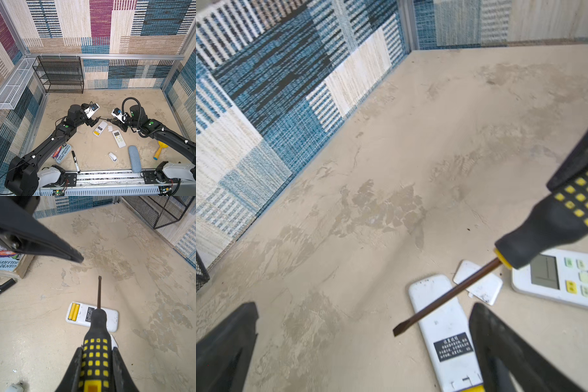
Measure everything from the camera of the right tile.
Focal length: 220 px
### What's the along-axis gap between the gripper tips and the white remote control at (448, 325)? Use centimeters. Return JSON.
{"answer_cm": 9.7}

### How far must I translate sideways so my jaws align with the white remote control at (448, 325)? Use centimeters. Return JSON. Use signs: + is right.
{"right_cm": 10.2}

